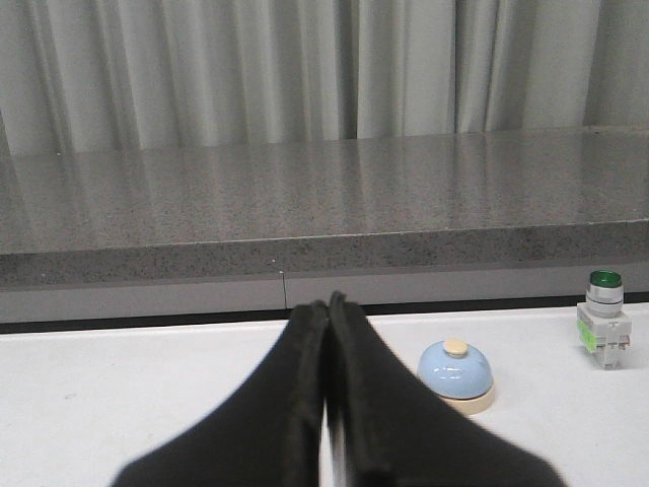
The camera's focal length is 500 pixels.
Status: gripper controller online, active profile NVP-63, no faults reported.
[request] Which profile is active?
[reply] The active profile is NVP-63.
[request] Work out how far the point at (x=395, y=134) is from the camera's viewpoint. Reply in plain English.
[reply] Around 45.6 in.
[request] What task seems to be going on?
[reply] The gripper seems to be getting ready to press or pick up something on the white surface, but the exact task isn't clear.
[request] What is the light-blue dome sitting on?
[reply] The light-blue dome is on a round, tan, wood-like base.
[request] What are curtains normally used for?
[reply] Blocking light and giving privacy
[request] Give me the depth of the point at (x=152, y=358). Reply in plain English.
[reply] Maybe 19.5 in.
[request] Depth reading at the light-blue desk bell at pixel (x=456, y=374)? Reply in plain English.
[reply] Close to 15.5 in.
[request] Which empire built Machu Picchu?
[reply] The Inca Empire
